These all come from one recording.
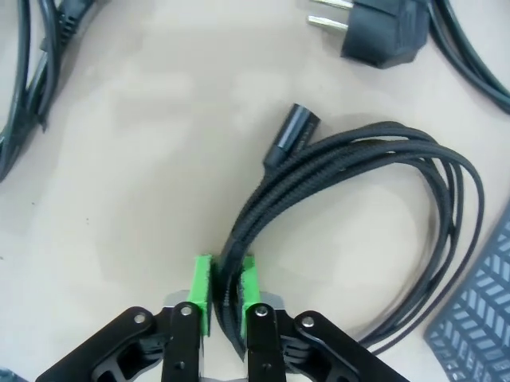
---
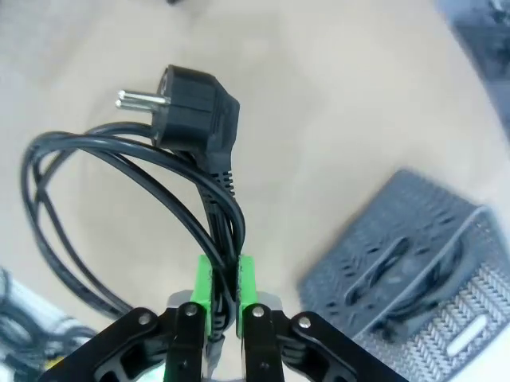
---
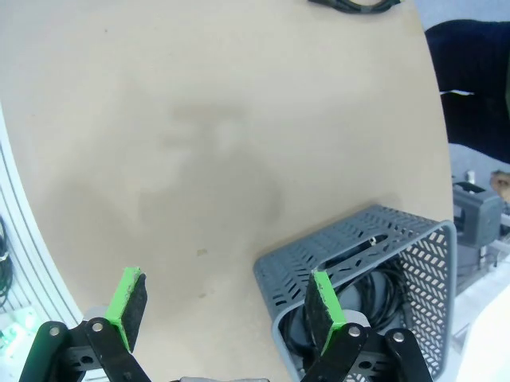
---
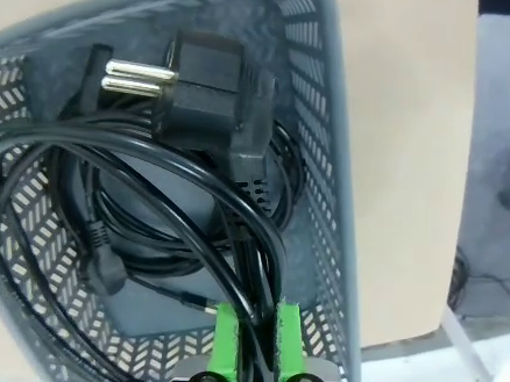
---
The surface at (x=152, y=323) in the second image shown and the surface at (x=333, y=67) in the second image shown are 253 millimeters apart.
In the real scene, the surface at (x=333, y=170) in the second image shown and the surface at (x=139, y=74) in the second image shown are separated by 212 millimeters, point to point.
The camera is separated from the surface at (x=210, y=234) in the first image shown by 145 millimeters.
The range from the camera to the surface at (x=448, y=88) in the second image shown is 265 millimeters.
